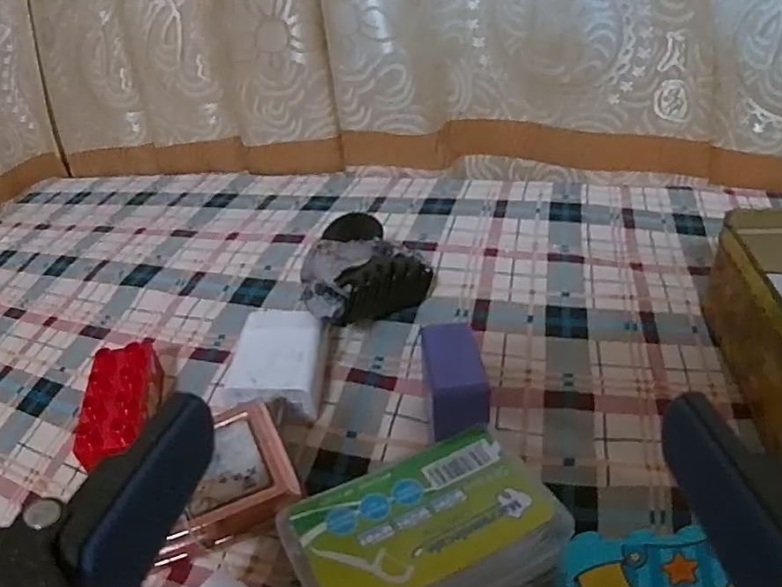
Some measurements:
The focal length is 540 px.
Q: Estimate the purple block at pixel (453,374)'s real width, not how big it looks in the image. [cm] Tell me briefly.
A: Looks like 2.1 cm.
